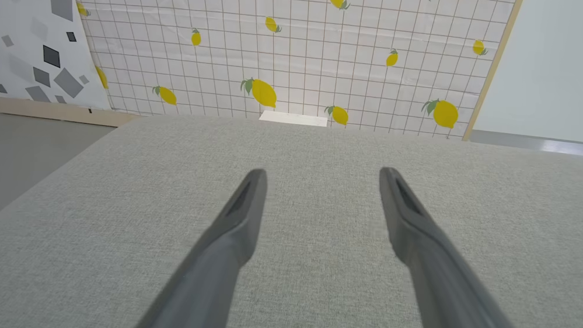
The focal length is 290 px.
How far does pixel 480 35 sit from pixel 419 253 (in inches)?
35.13

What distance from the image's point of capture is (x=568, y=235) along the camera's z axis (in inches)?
9.62

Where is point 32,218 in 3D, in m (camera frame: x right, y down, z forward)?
(-0.245, 0.052, 0.277)

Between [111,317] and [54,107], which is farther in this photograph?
[54,107]

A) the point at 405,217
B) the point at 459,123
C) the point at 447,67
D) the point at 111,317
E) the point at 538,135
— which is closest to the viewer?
the point at 405,217

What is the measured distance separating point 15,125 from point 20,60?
0.266 metres

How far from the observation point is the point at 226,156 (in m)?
0.349

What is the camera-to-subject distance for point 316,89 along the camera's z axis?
35.10 inches

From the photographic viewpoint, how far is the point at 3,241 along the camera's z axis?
0.255 meters

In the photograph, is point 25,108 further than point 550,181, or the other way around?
point 25,108

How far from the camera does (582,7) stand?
2.527 ft

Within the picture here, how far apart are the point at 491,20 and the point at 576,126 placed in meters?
0.665

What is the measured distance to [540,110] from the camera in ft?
3.166

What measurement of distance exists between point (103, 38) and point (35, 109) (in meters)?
0.495

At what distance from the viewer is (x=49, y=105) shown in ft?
3.654

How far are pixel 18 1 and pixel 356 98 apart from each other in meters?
1.100

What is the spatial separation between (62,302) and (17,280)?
50mm

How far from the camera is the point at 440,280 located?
0.062m

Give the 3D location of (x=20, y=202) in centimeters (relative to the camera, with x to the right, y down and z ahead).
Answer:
(-28.2, 4.0, 30.5)

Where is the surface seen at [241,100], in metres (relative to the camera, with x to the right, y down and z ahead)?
(-0.166, -0.214, 0.960)

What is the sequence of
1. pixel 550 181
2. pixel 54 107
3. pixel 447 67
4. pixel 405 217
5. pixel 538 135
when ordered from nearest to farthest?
pixel 405 217, pixel 550 181, pixel 447 67, pixel 538 135, pixel 54 107

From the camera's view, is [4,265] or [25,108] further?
[25,108]

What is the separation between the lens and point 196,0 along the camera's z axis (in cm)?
80.1
